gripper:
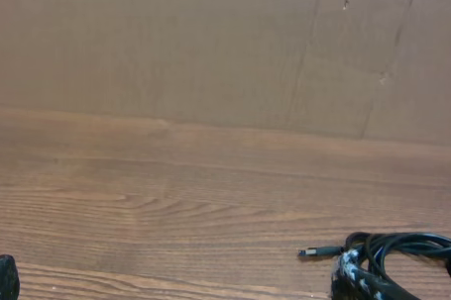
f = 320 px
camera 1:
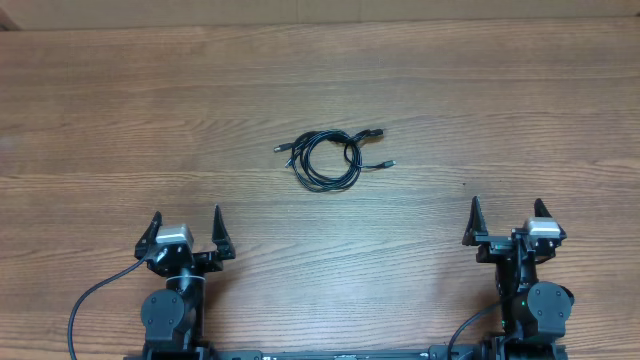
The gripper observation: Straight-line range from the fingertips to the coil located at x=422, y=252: 36.3 cm.
